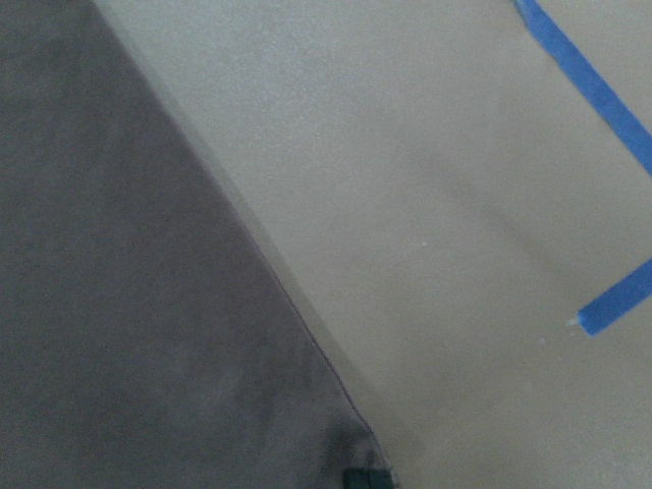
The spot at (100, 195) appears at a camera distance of 19 cm.
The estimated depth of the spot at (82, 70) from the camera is 20 cm.
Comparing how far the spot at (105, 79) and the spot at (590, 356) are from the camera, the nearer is the spot at (590, 356).
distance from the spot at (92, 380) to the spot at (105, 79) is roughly 12 cm
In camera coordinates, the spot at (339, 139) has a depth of 19 cm.
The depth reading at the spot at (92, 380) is 18 cm.
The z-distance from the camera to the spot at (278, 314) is 18 cm.
